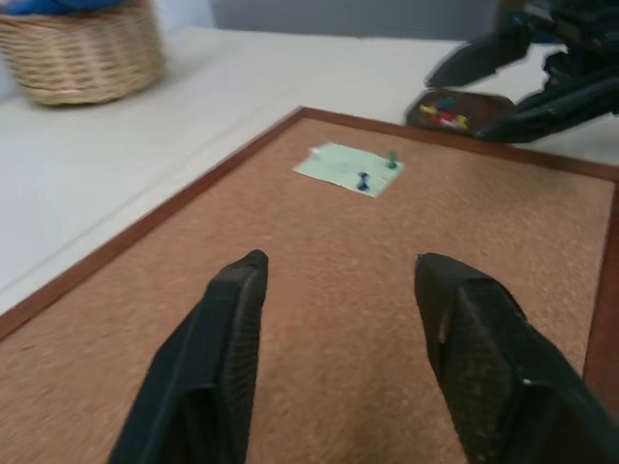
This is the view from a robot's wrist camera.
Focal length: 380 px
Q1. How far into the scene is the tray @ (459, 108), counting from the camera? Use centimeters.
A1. 36.4cm

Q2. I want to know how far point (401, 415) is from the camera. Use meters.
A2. 0.160m

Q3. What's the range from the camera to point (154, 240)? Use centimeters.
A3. 26.6cm

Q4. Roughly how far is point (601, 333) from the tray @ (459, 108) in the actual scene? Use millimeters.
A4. 252mm

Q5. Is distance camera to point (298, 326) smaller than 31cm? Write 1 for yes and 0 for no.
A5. 1

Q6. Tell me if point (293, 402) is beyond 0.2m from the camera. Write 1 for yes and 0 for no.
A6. 0

